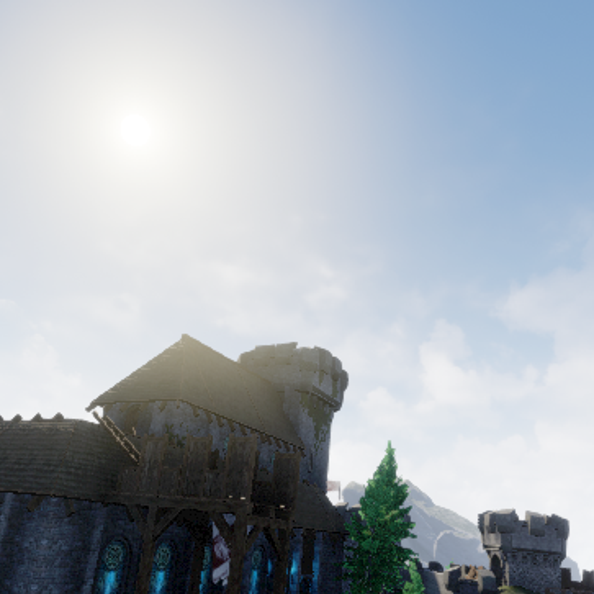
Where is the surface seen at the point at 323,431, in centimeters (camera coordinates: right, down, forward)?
(220, 1223, 4470)

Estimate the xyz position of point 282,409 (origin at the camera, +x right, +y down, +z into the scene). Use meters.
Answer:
(-1.29, 9.68, 41.83)

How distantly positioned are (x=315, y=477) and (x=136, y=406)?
18.4m

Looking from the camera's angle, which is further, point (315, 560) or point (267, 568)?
point (315, 560)

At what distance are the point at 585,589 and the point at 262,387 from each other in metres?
37.7

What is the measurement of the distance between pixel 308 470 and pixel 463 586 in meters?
21.7

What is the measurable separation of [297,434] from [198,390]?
12.8m

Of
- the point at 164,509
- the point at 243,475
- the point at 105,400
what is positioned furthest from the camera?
the point at 105,400

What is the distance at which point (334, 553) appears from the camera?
3689 cm

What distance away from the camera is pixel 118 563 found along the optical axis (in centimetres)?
1988

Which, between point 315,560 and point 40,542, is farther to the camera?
point 315,560

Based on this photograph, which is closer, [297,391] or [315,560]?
[315,560]

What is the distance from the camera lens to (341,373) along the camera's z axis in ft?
154

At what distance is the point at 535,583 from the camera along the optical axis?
4729cm

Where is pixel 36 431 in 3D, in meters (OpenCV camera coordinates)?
(-11.26, 5.99, 21.56)

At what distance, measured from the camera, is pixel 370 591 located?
1315 inches

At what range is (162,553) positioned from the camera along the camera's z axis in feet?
72.5

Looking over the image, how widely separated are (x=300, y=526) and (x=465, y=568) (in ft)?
118

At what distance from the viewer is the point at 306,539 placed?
33563mm

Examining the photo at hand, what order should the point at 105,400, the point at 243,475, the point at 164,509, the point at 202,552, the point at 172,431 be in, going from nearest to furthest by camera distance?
the point at 243,475
the point at 164,509
the point at 202,552
the point at 172,431
the point at 105,400

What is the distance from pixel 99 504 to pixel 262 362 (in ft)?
85.8

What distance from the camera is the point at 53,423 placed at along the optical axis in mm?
21680

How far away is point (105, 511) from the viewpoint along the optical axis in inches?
756
